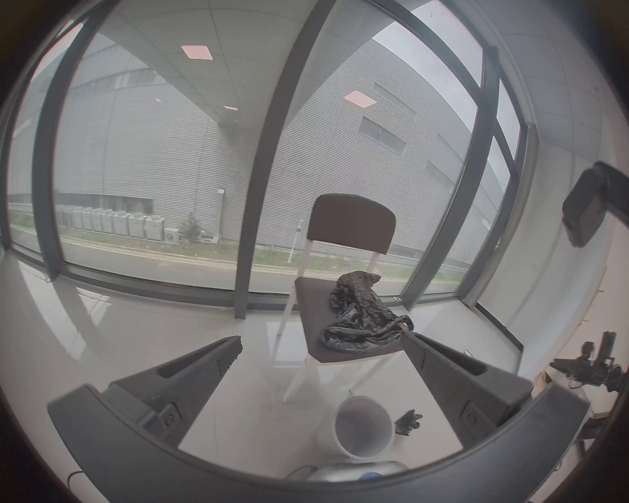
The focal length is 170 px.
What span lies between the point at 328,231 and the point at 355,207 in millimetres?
136

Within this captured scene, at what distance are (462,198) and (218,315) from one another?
1.786 meters

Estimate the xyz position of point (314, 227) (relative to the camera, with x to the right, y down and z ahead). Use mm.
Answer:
(0, -89, 615)

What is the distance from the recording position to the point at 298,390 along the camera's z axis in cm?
59.5

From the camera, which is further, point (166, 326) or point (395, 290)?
point (395, 290)

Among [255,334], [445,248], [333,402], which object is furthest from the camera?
[445,248]

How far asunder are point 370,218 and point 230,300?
32.09 inches

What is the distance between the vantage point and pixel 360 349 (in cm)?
40.7

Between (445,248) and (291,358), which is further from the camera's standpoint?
(445,248)

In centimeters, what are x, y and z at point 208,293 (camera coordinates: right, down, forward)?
(-57.8, 23.1, 82.8)

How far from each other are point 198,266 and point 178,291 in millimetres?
187

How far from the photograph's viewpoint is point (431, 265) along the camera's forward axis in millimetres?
1257

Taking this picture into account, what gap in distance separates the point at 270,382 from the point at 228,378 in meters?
0.177

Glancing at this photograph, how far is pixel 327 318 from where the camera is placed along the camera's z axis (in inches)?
18.53

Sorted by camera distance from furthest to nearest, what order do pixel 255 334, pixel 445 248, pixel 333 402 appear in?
1. pixel 445 248
2. pixel 255 334
3. pixel 333 402

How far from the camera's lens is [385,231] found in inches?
27.28

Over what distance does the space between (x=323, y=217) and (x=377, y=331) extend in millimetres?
418

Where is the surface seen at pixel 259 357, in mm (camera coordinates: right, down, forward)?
(-246, 480, 670)

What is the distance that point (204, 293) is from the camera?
32.31 inches

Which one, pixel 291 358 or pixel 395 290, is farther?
pixel 395 290

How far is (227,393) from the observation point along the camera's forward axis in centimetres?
48.8

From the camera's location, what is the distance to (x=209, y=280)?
84.1 cm

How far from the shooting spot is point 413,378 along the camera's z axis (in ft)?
2.443
